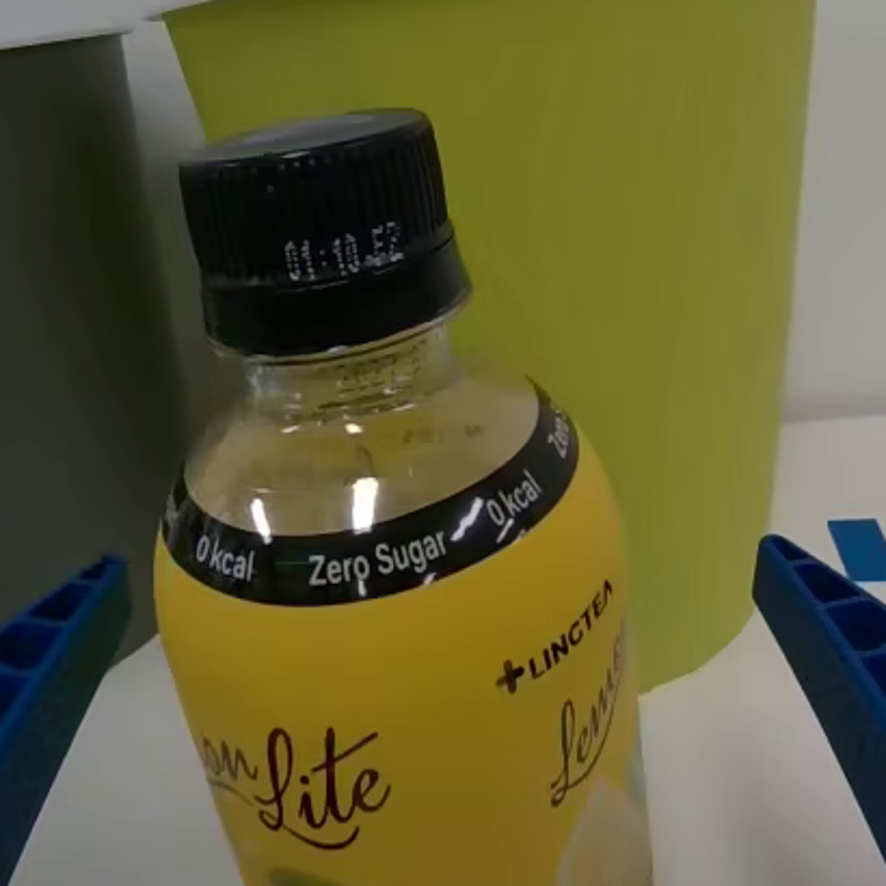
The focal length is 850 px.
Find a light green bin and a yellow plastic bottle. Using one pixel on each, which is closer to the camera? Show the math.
Light green bin: at (580, 279), depth ≈ 21.2 cm
Yellow plastic bottle: at (415, 668), depth ≈ 8.6 cm
Compare the depths: 8.6 < 21.2
Closer: yellow plastic bottle
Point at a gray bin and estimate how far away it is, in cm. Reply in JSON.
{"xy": [27, 323], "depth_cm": 28.0}
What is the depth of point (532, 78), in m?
0.19
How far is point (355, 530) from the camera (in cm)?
8.8
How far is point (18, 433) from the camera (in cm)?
28.7
